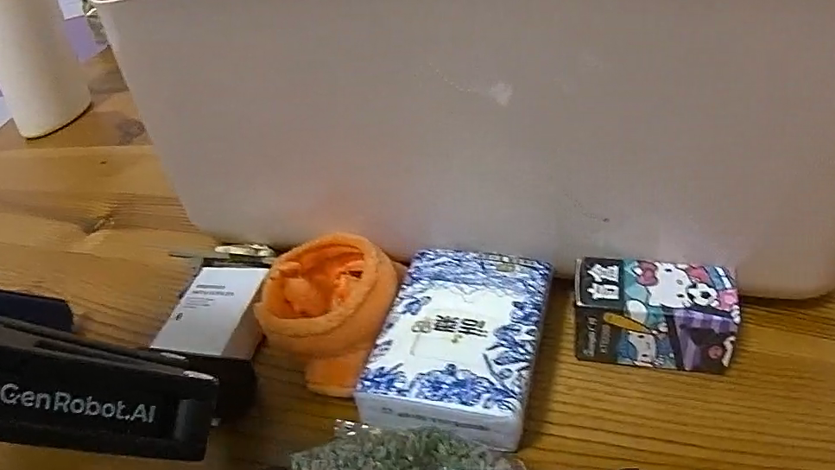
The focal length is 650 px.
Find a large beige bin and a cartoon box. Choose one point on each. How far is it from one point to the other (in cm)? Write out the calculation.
Large beige bin: pixel (510, 113), depth: about 17.2 cm
Cartoon box: pixel (657, 312), depth: about 18.7 cm
Gap in the image plane: about 7.1 cm
Depth gap = 18.7 - 17.2 = 1.5 cm
Straight-line distance = sqrt(gap in the image plane^2 + depth gap^2) = sqrt(7.1^2 + 1.5^2) = 7.3 cm
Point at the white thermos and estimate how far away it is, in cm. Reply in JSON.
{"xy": [27, 44], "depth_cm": 33.9}
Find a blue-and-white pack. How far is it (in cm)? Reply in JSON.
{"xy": [458, 346], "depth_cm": 18.4}
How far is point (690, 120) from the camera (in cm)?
16.1
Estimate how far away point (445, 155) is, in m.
0.19
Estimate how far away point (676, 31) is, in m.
0.14
